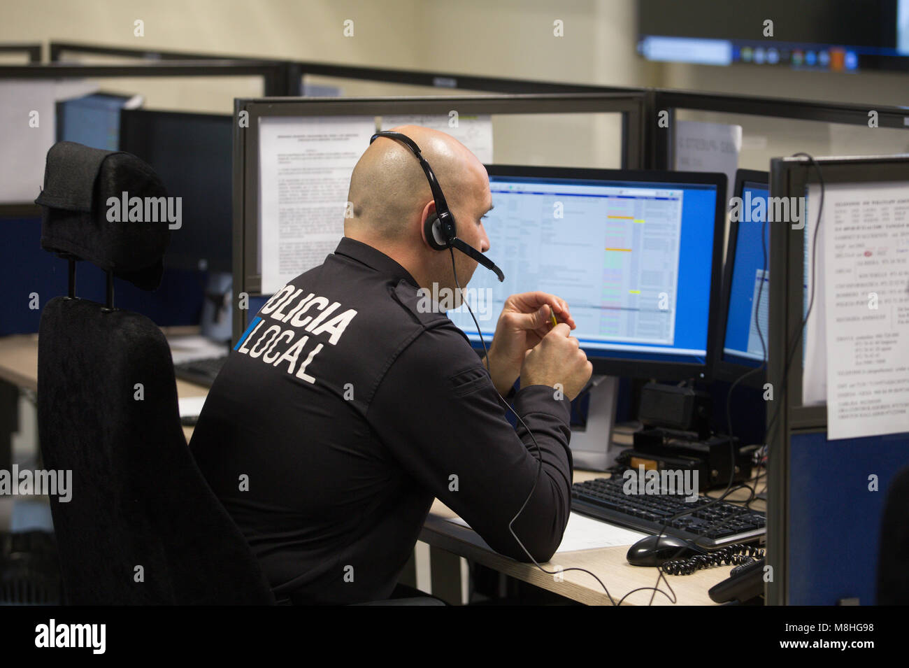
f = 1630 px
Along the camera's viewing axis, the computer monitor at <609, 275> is 2.6 m out.
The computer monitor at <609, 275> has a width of 0.5 m.
